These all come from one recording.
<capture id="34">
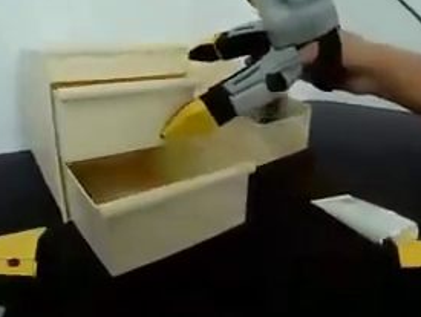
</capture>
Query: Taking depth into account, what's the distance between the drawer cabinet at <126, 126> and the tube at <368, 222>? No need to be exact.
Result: Approximately 22 cm.
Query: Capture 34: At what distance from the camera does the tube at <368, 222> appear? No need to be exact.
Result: Approximately 24 cm.
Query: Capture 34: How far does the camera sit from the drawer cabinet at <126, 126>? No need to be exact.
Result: Approximately 27 cm.
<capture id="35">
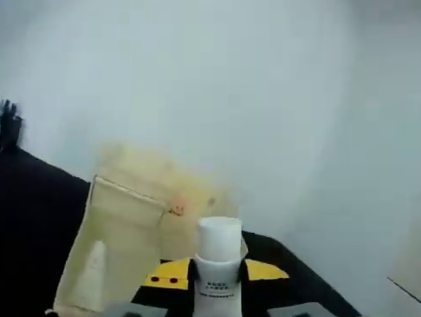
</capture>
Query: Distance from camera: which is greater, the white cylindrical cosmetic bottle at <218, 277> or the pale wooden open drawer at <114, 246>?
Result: The pale wooden open drawer.
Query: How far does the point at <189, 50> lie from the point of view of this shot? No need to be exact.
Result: Approximately 45 cm.
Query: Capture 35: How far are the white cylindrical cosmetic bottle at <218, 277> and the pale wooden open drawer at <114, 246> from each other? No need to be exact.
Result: Approximately 25 cm.
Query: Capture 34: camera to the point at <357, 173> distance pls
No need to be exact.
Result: Approximately 37 cm.
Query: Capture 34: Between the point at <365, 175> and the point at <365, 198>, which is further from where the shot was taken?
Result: The point at <365, 175>.
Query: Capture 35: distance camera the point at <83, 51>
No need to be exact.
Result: Approximately 35 cm.
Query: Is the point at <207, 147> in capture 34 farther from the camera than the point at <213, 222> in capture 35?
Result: Yes.
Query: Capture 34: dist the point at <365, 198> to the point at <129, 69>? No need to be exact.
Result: Approximately 26 cm.
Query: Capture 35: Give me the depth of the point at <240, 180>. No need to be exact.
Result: Approximately 60 cm.
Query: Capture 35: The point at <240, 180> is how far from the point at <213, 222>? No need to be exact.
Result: Approximately 50 cm.
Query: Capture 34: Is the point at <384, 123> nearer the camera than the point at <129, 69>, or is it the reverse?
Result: The point at <129, 69>.
